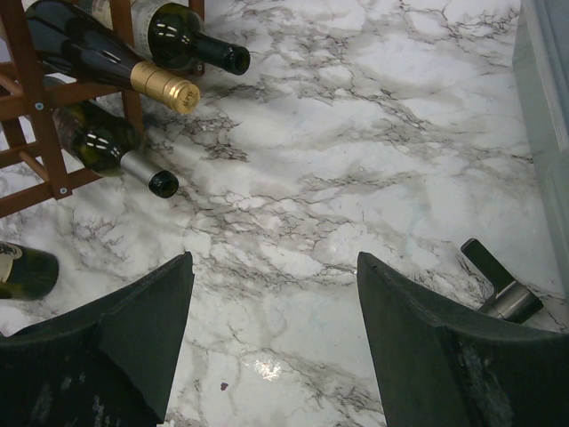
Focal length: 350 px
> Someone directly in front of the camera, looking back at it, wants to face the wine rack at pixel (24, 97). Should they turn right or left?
right
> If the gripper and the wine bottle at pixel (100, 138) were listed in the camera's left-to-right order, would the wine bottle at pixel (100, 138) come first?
yes
